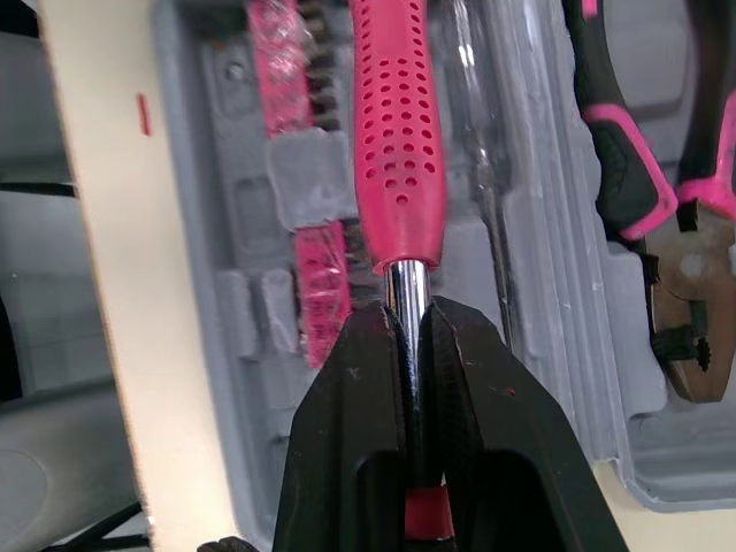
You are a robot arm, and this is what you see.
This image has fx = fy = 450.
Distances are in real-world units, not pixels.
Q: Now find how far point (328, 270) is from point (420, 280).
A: 6.3 centimeters
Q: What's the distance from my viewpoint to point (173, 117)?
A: 15.8 centimeters
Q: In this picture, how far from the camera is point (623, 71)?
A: 14.2 centimeters
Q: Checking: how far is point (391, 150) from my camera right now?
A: 10.1 centimeters
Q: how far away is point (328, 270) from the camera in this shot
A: 15.2 centimeters
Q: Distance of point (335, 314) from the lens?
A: 15.2 centimeters
